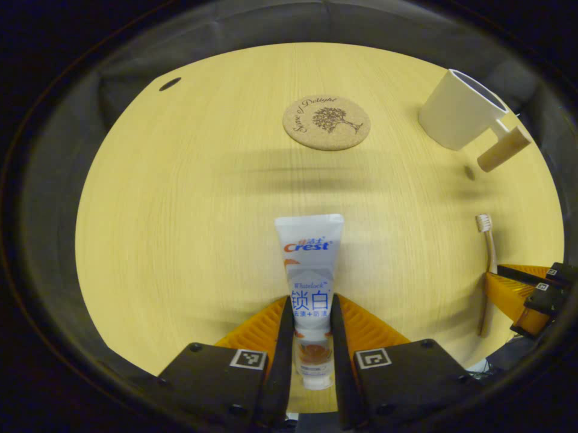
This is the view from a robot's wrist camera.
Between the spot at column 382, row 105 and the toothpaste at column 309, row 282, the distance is 26.6 cm.
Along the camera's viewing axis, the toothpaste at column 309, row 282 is 11.6 cm out.
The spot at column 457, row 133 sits 14.2 cm from the camera.
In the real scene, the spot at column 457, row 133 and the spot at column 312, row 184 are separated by 19.8 cm, point to point.
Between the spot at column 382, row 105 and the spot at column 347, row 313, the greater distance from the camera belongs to the spot at column 382, row 105.
